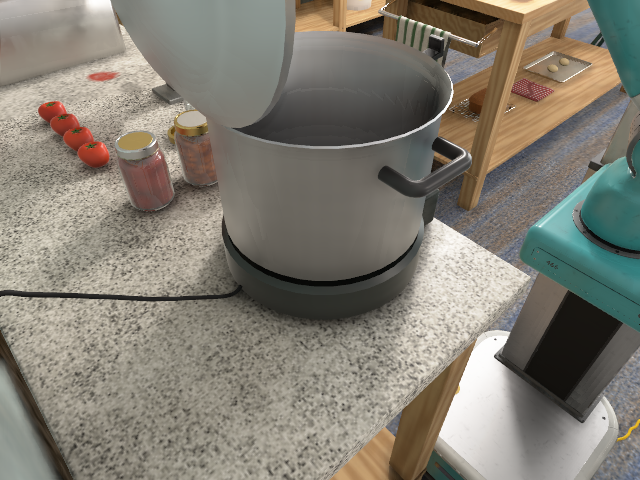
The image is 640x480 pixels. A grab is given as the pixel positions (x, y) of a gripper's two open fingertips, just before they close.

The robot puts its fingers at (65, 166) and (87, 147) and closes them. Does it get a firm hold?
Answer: No

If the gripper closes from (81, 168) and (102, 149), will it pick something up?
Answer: Yes

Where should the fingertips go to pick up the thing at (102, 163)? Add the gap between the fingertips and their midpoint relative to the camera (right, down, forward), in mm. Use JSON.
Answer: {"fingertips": [[75, 165], [115, 154]], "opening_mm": 76, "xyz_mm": [-448, -160, 945]}

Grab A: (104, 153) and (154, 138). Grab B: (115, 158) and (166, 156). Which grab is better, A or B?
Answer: B

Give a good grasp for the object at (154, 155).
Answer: [[113, 163], [167, 151]]

